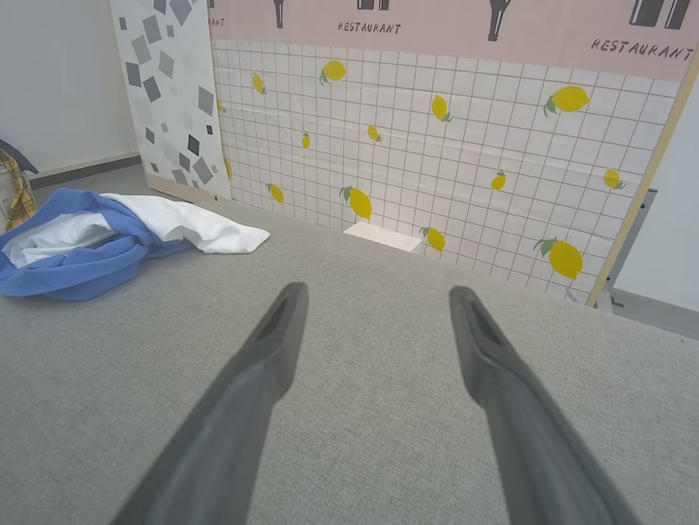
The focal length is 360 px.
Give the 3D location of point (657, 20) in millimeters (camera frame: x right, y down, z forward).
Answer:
(563, -443, 603)

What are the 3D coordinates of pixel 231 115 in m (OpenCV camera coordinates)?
(-0.392, -0.492, 1.218)

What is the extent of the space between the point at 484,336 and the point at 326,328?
0.279 metres

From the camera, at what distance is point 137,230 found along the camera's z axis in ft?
1.366

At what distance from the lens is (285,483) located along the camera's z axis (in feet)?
0.774

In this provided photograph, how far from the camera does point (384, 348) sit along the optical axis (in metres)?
0.335

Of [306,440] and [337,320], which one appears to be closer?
[306,440]

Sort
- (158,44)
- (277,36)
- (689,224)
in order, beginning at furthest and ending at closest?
(158,44) → (277,36) → (689,224)

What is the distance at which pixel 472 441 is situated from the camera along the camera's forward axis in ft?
0.844

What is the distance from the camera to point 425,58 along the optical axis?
32.90 inches

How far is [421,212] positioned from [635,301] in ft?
2.165

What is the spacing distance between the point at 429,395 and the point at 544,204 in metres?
0.717

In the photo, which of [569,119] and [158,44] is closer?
[569,119]

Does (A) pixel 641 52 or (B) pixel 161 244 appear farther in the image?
(A) pixel 641 52

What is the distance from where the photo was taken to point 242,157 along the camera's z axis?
1.272 meters

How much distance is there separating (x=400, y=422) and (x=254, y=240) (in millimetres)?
317

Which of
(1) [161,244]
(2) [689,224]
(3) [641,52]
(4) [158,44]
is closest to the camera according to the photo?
(1) [161,244]

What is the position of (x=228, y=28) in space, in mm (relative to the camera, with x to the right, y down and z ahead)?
(-363, -705, 1080)

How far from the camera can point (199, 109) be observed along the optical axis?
1.275 meters

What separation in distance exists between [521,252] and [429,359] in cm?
70.2

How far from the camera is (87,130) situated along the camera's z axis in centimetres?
170.5

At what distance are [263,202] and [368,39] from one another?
0.646m

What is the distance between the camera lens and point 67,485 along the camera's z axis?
0.792ft
